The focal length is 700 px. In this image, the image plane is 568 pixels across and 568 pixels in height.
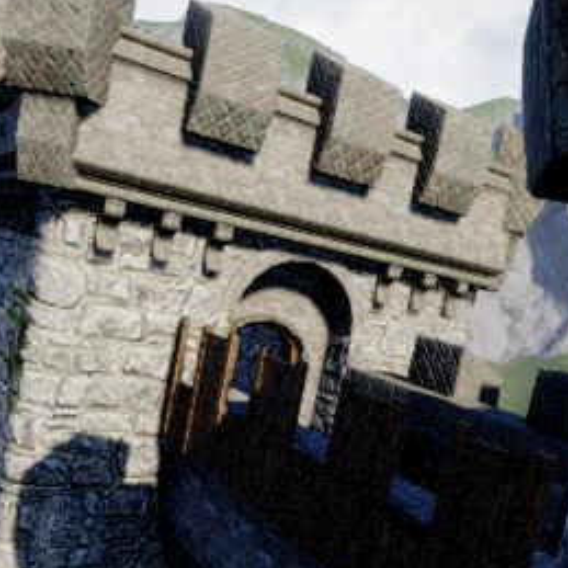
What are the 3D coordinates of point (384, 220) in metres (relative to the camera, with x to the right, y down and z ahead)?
(2.01, -1.19, 14.23)

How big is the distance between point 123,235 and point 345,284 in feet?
15.4

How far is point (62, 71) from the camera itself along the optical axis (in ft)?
35.0

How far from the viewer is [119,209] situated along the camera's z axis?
1162 cm

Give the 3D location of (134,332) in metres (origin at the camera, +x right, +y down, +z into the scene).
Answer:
(-2.63, 0.90, 12.33)

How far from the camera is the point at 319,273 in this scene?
48.3 feet

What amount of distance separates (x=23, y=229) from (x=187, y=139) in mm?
3193

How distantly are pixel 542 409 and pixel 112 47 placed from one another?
8.77m

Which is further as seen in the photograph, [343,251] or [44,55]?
[343,251]

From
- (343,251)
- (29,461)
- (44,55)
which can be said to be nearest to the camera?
(44,55)

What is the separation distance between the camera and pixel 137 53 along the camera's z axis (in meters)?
11.4

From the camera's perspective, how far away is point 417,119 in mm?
14766

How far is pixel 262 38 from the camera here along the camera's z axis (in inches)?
468

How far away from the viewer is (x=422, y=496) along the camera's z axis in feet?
26.8

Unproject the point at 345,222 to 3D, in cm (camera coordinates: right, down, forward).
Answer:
(118, -111, 1375)

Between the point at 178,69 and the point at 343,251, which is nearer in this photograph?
the point at 178,69

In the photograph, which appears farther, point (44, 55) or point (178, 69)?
point (178, 69)

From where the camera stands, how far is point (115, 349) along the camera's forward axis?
1217 cm

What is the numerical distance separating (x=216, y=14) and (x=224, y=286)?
4535 millimetres

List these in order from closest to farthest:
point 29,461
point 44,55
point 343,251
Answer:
1. point 44,55
2. point 29,461
3. point 343,251

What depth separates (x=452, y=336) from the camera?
16228 mm

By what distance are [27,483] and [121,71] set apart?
692cm

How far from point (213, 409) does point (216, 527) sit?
6.23 ft
